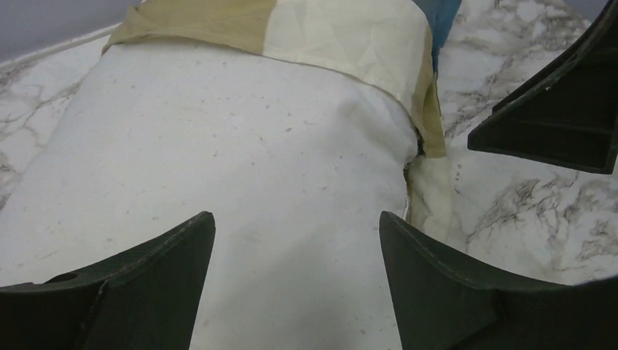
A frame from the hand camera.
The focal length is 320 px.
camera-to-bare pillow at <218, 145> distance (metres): 0.200
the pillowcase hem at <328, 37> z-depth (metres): 0.225
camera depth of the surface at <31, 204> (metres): 0.192
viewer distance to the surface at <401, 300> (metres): 0.115
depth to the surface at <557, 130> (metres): 0.187
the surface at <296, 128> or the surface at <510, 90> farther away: surface at <510, 90>
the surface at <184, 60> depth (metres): 0.224
